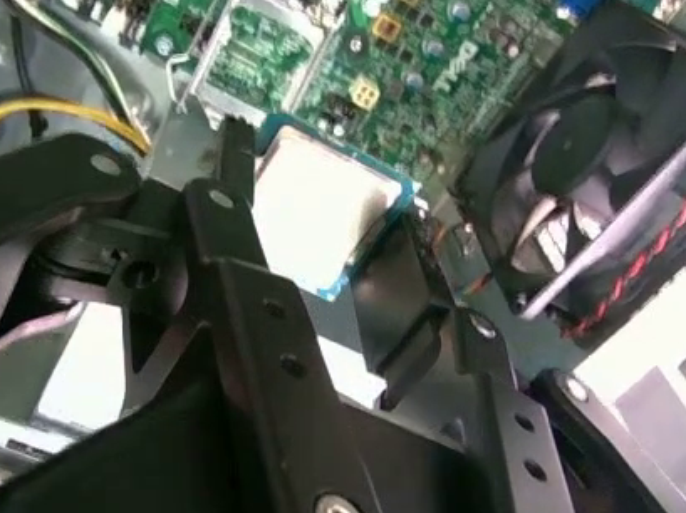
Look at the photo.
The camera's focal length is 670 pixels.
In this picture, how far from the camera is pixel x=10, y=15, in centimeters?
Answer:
28.9 centimeters.
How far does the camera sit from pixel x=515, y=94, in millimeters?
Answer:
326 millimeters.
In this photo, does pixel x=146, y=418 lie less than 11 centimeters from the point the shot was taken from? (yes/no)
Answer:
Yes.
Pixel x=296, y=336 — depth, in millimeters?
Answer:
85 millimeters.
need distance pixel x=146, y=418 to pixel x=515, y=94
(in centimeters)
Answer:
29.1 centimeters.
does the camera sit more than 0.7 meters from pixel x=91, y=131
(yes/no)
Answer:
No.
